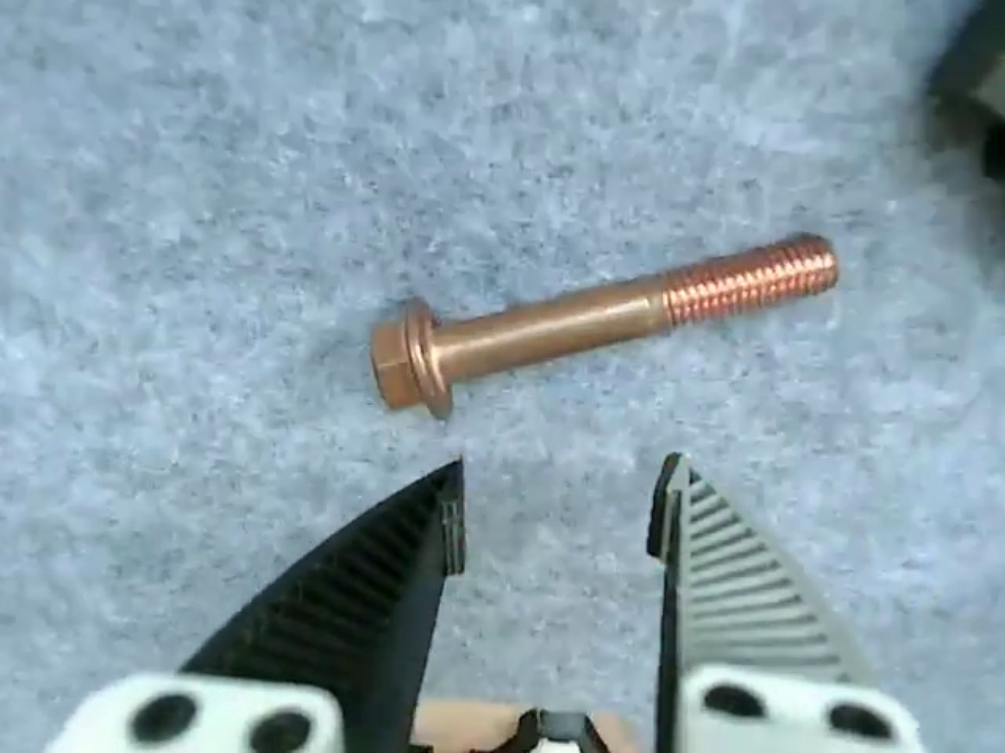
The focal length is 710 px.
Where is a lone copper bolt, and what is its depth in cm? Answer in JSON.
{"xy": [605, 319], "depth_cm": 11.4}
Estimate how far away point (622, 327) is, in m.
0.115
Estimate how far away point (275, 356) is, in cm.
12.6
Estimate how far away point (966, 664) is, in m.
0.160
